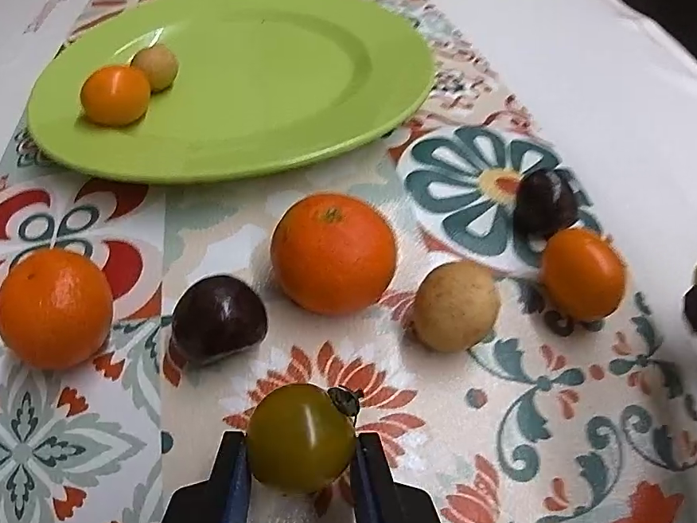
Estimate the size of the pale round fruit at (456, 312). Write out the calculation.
Real size ~ 2.7 cm
Edges: (456, 262), (456, 351)
Size in the image = 351 - 262 = 89 px
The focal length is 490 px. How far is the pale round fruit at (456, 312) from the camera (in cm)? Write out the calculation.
Distance from the camera = focal length * real size / size in the image = 490 * 2.7 / 89 = 14.9 cm
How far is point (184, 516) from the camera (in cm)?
8.8
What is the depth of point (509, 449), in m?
0.138
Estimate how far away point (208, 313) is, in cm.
14.1
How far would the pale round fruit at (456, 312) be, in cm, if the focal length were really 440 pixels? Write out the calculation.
Distance from the camera = focal length * real size / size in the image = 440 * 2.7 / 89 = 13.3 cm
